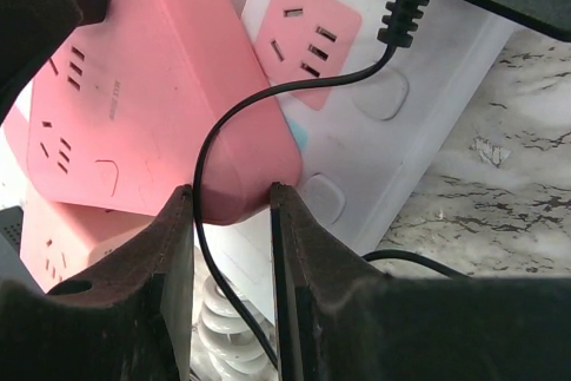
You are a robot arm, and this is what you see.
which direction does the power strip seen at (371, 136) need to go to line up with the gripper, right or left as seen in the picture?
Left

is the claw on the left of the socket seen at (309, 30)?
Yes

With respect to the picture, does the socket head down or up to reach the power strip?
Down

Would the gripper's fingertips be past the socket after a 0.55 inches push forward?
No

